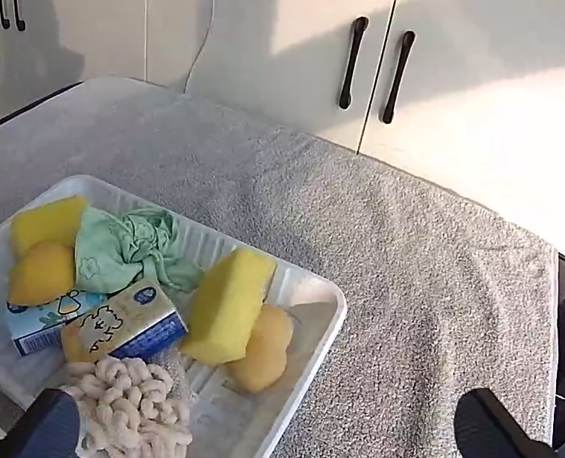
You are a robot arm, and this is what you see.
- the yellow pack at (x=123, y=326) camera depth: 255 mm
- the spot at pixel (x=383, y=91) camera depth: 571 mm
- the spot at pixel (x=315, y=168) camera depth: 507 mm
